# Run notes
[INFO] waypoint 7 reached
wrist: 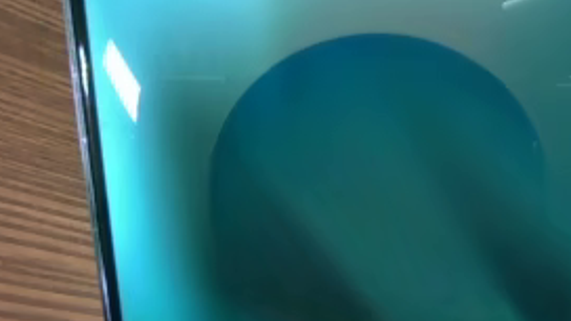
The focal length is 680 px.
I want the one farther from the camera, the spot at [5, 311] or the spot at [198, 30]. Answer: Checking the spot at [5, 311] against the spot at [198, 30], the farther from the camera turns out to be the spot at [5, 311].
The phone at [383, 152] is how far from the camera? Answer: The distance between the camera and the phone at [383, 152] comes out to 7.9 centimeters.
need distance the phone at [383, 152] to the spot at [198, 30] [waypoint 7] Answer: Going straight from the phone at [383, 152] to the spot at [198, 30] covers 2.5 centimeters.
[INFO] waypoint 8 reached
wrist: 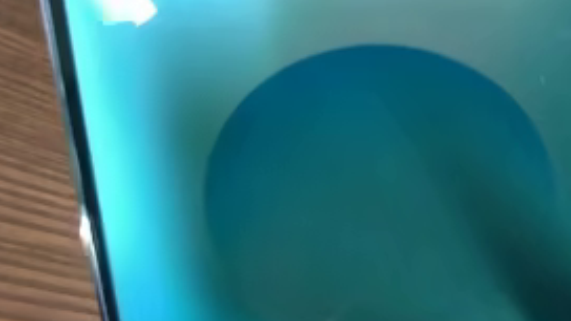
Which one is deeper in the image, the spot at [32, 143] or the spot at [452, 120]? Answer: Of the pair the spot at [452, 120] and the spot at [32, 143], the one farther out is the spot at [32, 143].
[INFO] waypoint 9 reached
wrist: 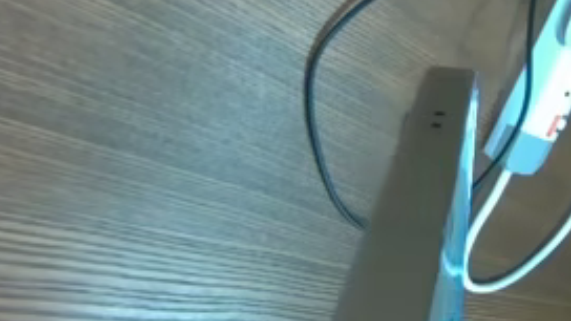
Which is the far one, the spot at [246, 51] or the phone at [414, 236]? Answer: Between the spot at [246, 51] and the phone at [414, 236], the one lying at greater depth is the spot at [246, 51].
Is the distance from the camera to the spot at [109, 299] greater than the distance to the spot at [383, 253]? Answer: yes
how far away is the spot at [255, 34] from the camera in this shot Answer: The spot at [255, 34] appears at a camera distance of 35.5 centimeters.
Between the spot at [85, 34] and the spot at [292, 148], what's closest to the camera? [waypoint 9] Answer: Of the two, the spot at [85, 34] and the spot at [292, 148], the one nearest the camera is the spot at [85, 34].
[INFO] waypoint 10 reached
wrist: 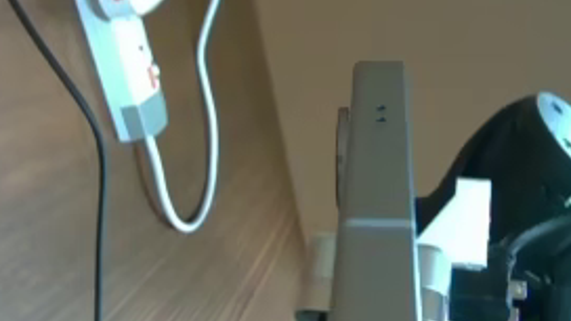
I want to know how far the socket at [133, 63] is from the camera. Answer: From the viewpoint of this photo, the socket at [133, 63] is 55.3 centimeters away.
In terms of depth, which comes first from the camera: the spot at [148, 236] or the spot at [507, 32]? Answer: The spot at [148, 236] and the spot at [507, 32] differ in depth, and the closer of them is the spot at [148, 236].
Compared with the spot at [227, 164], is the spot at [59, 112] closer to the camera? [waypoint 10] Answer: yes
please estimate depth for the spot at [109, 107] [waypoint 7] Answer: As far as I can tell, the spot at [109, 107] is 8.1 centimeters from the camera.
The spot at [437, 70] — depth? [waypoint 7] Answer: The depth of the spot at [437, 70] is 7.4 centimeters.
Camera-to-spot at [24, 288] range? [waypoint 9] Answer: The picture puts the spot at [24, 288] at a depth of 35.0 centimeters.
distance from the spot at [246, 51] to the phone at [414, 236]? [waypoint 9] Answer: Taking depth into account, the spot at [246, 51] and the phone at [414, 236] are 28.3 centimeters apart.
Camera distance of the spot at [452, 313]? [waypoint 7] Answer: In camera coordinates, the spot at [452, 313] has a depth of 8.5 centimeters.
